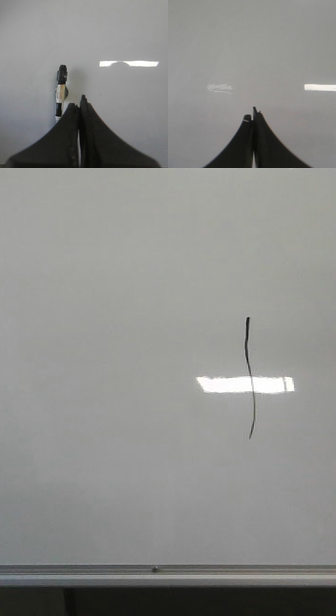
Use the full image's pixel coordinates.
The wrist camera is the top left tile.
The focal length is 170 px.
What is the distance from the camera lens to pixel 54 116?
0.39 m

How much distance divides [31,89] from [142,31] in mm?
277

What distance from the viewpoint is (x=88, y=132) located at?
0.09 m

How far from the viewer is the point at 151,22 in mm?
375

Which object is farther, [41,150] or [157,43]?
[157,43]

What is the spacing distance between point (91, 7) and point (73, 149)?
14.48 inches

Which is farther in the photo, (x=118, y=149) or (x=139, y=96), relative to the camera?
(x=139, y=96)

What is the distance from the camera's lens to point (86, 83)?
0.38 metres

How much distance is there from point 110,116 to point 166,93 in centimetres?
12.9

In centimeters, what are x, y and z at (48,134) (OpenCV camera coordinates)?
(-1.6, 2.3, 8.0)

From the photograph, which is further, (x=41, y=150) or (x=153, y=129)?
(x=153, y=129)

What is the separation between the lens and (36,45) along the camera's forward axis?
382 millimetres

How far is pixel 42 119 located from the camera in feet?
1.28

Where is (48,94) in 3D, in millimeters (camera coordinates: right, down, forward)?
(-79, 25, 383)

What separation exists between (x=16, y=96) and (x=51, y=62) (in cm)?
10.8

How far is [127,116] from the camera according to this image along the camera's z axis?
38.0 centimetres

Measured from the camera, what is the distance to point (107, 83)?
0.38m
